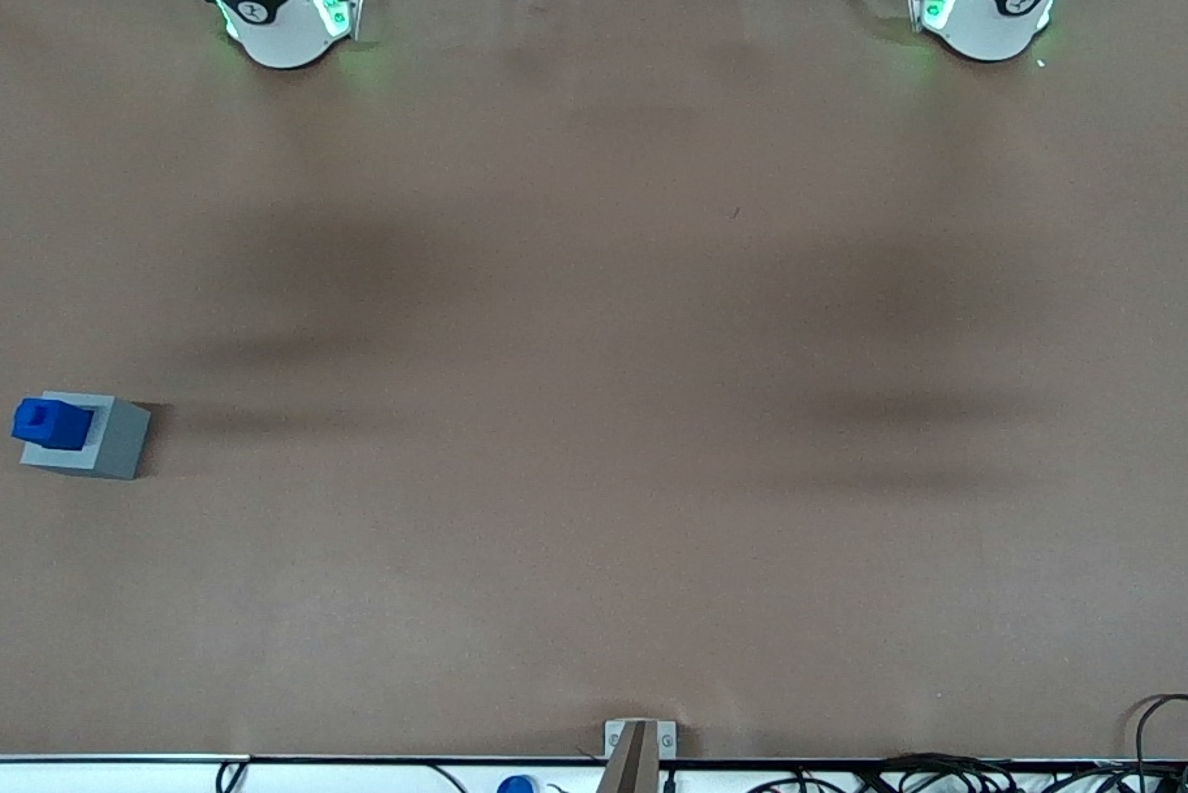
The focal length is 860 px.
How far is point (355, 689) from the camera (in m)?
0.987
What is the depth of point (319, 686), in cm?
99.3
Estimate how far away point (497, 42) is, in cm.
130.3
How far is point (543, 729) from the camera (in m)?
0.969
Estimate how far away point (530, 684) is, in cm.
98.5
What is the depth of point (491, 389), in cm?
112.5
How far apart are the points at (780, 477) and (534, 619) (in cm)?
34.2
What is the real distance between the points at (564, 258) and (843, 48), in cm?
53.3
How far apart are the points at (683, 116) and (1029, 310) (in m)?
0.544
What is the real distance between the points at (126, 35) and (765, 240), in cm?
102.8
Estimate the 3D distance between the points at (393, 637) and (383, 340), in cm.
37.8
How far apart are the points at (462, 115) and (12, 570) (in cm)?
81.8
